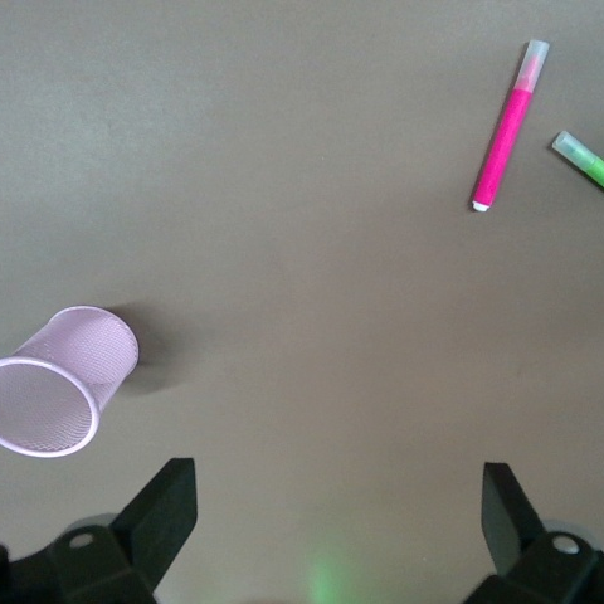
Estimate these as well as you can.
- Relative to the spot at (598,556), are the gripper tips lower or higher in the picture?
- Higher
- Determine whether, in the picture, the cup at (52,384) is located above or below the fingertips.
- Above
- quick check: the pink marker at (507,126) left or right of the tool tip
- Right
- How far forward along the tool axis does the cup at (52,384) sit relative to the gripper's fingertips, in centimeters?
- About 27cm
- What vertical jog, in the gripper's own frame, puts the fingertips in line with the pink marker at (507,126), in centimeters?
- 19cm up
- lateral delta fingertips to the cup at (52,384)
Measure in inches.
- 11in left
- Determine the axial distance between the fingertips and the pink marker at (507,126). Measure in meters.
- About 0.24m
